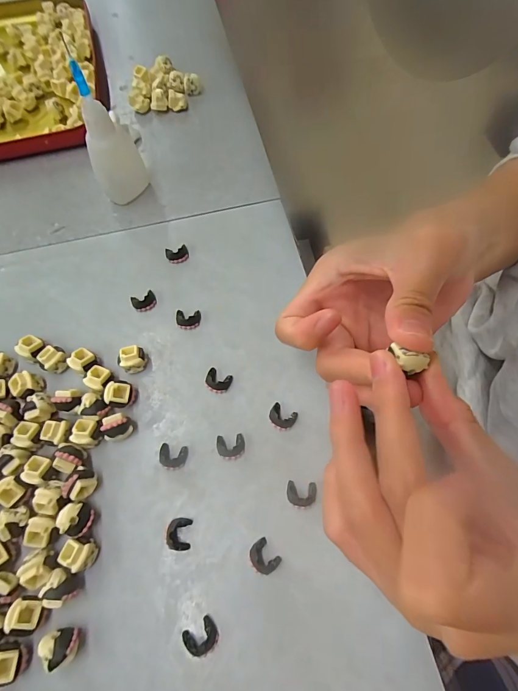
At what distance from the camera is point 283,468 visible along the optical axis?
204 mm

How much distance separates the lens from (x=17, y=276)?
25.3cm

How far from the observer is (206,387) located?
22.3cm

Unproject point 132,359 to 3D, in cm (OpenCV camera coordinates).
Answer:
(-7.8, 0.8, 21.7)

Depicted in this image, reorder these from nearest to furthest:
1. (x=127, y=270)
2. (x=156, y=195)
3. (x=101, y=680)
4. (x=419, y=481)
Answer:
(x=419, y=481) → (x=101, y=680) → (x=127, y=270) → (x=156, y=195)

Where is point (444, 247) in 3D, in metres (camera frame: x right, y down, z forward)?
(0.080, -0.043, 0.153)

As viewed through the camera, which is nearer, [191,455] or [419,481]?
[419,481]

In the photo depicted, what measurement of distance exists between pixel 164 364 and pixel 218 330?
41 mm

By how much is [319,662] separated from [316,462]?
92mm

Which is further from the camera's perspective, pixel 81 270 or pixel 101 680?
pixel 81 270

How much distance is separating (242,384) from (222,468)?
2.03 inches

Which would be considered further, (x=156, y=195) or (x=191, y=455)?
(x=156, y=195)

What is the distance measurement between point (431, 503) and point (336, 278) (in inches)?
4.47

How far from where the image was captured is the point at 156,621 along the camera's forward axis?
0.18m

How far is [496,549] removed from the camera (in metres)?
0.11

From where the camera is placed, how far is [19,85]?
31.9 centimetres

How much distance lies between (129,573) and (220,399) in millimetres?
103

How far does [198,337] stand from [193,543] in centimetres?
12.1

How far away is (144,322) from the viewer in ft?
0.79

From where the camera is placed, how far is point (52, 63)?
0.33m

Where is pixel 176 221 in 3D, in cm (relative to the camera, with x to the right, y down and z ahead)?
(-6.3, -9.5, 27.0)

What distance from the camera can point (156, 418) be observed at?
8.52 inches

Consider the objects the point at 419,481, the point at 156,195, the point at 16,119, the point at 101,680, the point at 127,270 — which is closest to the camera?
the point at 419,481
